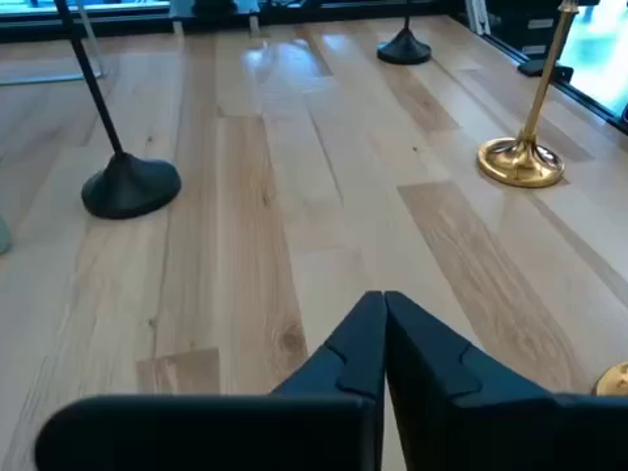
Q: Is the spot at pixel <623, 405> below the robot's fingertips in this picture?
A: Yes
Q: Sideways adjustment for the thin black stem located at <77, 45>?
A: Left 0.176 m
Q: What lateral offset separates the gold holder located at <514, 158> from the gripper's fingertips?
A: Right 0.124 m
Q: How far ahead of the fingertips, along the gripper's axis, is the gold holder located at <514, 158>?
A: Approx. 0.245 m
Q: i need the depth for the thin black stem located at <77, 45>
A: Approx. 0.257 m
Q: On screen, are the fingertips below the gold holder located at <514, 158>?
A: Yes
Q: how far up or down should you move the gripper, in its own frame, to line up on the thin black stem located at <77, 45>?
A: Up 0.080 m
